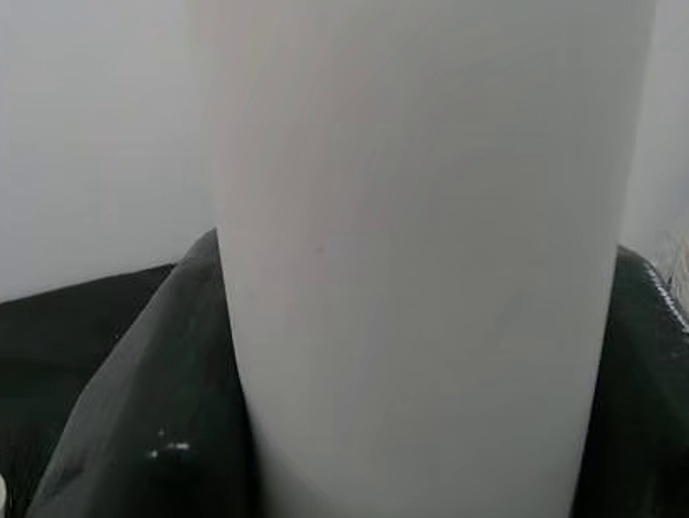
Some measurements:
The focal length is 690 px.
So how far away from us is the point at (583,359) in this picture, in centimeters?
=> 5.9 centimeters.
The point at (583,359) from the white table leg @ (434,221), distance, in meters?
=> 0.019 meters.
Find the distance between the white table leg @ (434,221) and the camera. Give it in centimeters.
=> 5.1 centimeters.
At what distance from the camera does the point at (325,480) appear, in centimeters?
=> 6.0 centimeters.
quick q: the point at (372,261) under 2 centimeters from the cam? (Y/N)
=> N.
